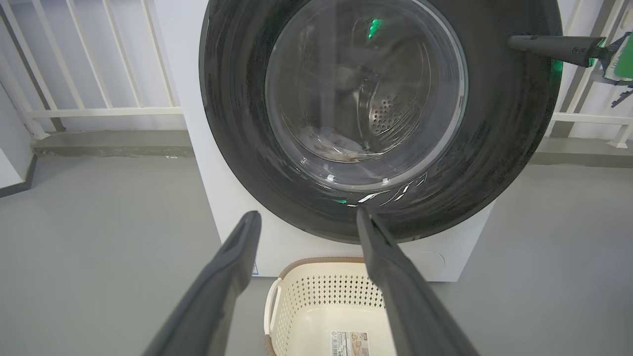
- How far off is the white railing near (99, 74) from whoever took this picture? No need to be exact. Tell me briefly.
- Estimated at 968 mm.
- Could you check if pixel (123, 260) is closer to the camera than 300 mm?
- no
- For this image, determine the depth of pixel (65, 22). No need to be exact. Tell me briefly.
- Roughly 869 mm from the viewpoint.
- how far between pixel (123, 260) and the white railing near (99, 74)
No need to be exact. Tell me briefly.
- Roughly 819 mm in a straight line.
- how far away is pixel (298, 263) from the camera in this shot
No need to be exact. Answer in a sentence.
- The depth is 505 mm.
